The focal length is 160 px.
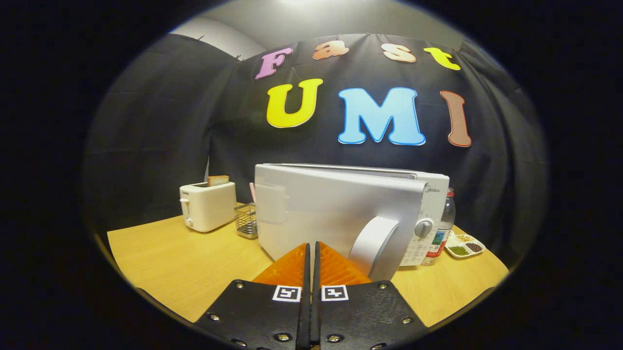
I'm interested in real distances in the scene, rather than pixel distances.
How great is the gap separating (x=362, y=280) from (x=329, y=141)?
607mm

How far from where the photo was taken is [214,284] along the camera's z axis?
198mm

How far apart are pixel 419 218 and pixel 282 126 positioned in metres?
0.673

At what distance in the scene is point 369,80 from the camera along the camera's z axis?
54.2 centimetres

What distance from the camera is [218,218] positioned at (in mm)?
456

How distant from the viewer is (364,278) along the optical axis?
0.264 ft

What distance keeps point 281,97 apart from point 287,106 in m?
0.083

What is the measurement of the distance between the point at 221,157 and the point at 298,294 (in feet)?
3.232

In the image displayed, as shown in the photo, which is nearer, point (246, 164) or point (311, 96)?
point (311, 96)

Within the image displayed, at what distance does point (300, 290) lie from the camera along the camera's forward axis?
0.208ft

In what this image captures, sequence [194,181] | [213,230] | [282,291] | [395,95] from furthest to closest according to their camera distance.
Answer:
[194,181] → [395,95] → [213,230] → [282,291]

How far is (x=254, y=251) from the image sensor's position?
0.359 meters

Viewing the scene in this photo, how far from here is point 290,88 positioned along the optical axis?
26.37 inches

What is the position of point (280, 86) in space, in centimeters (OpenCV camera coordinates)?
(-18.9, -57.8, 69.1)

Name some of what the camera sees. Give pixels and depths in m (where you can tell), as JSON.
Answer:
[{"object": "bottle", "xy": [444, 226], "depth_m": 0.239}, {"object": "tabletop", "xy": [185, 262]}, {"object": "microwave", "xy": [340, 214]}]

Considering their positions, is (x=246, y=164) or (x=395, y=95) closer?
(x=395, y=95)

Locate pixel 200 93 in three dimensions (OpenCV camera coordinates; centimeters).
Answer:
(-76.6, -67.7, 68.4)

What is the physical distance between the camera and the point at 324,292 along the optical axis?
0.062 m
